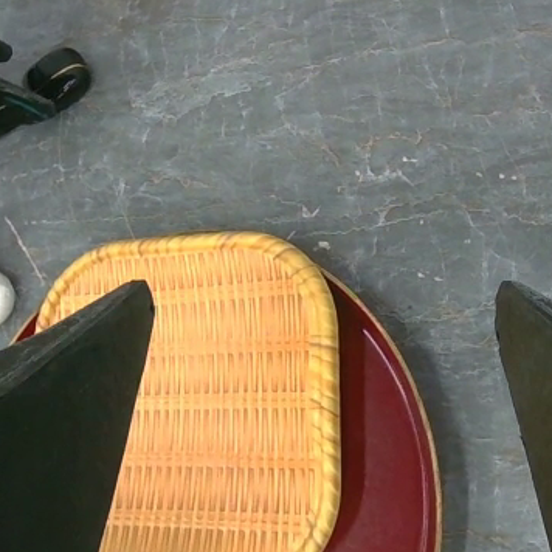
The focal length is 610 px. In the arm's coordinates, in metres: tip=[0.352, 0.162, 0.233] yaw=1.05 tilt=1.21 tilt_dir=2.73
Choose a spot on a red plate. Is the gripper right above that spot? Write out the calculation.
Red plate: at (386, 532)
Spot straight below the gripper: (429, 365)
Error right in the picture ≈ -0.027 m
Error up in the picture ≈ -0.087 m
Picture right, in the arm's axes = (cos(yaw), sin(yaw)) = (cos(1.05), sin(1.05)) = (0.498, 0.867)
Picture up, in the arm's axes = (-sin(yaw), cos(yaw)) = (-0.867, 0.498)
Move = error right × picture right + error up × picture up = -0.027 × (0.498, 0.867) + (-0.087) × (-0.867, 0.498) = (0.062, -0.067) m
Target = tip + move = (0.352, 0.162) + (0.062, -0.067) = (0.414, 0.095) m
Distance to move = √(0.062² + (-0.067)²) = 0.091 m
Lined up (within 0.02 m)? 0.091 ≥ 0.02, so no
